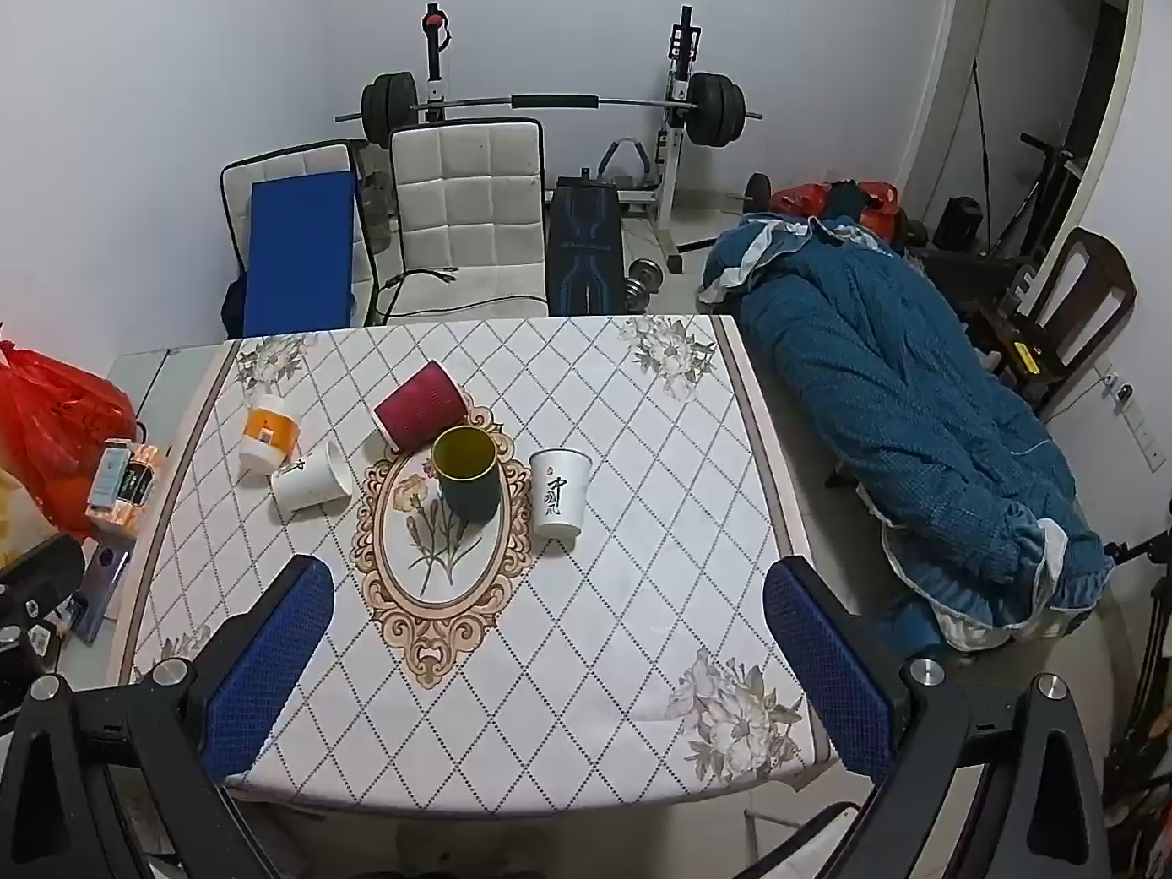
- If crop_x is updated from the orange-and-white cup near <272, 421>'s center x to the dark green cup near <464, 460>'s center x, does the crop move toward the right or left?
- right
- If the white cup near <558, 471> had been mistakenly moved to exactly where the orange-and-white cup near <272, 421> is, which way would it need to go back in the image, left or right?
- right
